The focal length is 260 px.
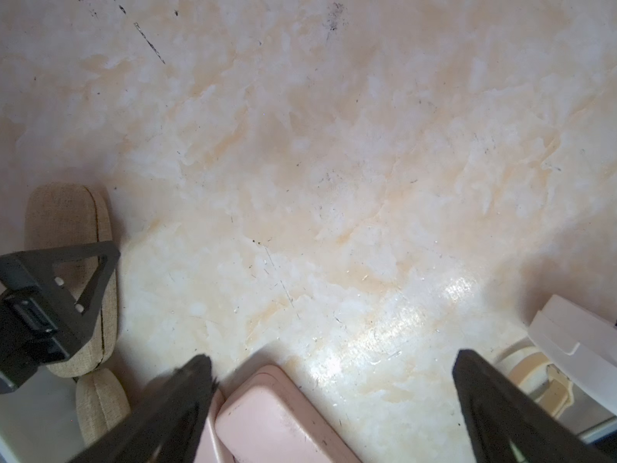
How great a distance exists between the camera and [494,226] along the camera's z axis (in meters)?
0.208

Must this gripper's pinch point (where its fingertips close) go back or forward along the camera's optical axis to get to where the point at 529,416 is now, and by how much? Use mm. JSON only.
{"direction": "back", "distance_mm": 35}

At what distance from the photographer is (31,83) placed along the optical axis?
0.272 m

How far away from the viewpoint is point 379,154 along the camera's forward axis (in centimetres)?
22.1

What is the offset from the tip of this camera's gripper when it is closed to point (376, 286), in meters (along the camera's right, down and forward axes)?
(0.053, -0.003, 0.136)

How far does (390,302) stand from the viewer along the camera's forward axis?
23.1cm

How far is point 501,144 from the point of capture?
7.95 inches

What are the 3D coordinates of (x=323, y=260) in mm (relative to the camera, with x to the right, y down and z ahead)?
(15, 25, 238)

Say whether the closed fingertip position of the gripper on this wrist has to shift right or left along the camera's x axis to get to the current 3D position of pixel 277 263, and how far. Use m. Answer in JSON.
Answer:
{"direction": "left", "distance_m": 0.037}

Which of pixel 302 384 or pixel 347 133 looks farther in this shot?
pixel 302 384

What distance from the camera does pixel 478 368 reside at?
0.259ft

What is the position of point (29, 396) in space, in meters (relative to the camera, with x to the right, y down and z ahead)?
(-0.244, 0.136, 0.255)

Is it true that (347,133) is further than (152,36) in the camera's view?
No

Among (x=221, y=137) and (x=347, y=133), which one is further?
(x=221, y=137)

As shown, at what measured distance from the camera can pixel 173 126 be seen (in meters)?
0.251

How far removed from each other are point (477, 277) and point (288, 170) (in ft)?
0.620

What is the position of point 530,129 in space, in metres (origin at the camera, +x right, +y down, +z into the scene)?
(0.183, -0.079, 0.197)

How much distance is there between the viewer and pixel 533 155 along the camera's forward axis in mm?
198

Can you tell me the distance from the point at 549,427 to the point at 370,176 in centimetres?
18.9

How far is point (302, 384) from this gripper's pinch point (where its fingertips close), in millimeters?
182

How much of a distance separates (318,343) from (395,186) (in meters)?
0.153

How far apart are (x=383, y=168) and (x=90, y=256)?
0.247m

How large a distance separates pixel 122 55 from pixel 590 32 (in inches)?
15.76

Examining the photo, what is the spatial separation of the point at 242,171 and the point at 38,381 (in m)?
0.265

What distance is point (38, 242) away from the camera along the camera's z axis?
24.8 centimetres
